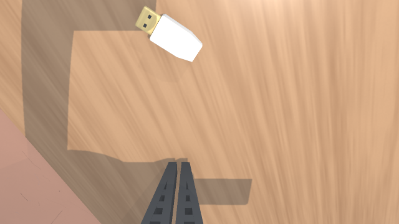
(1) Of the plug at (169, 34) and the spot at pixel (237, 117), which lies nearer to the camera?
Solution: plug at (169, 34)
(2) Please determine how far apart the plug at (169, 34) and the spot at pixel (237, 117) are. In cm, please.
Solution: 5.1
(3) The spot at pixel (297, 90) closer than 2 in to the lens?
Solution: no
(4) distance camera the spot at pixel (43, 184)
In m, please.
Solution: 0.142
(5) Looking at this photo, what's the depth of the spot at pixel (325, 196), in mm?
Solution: 145
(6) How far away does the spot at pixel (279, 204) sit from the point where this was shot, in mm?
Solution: 148
